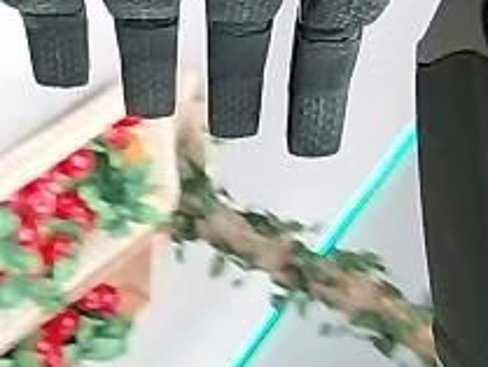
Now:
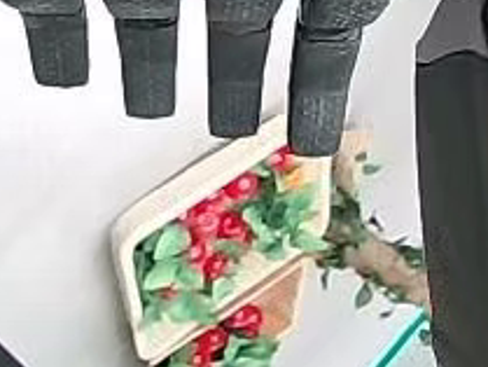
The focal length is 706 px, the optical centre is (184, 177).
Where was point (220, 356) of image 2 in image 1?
[73, 339]
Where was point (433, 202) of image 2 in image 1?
on the gripper
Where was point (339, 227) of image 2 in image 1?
[189, 200]
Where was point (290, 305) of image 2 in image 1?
[146, 281]
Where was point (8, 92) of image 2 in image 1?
out of view
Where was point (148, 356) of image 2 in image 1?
out of view
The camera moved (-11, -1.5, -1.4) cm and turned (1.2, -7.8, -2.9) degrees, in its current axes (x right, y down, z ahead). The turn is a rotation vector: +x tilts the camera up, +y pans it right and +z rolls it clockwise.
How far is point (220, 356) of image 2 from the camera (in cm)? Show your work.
In image 1: (73, 339)
Lens distortion: small
Without the rotation = (73, 339) rotated by (-1.2, 7.8, 2.9) degrees = (161, 349)
Shift in x = 161 - 220 = -59 px
Pixels from centre = 161 - 184 = -23 px
Depth = (focal length × move right - pixels from centre × move ahead) / shift = (706 × (-11) - (-23) × (-1.4)) / (-59) = (-7766 - 32.2) / (-59) = -7798.2 / (-59) = 132.2 cm
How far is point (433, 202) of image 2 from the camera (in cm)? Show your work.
In image 1: it moves with the camera, so can't triangulate
Depth by eye ≈ 9.0 cm
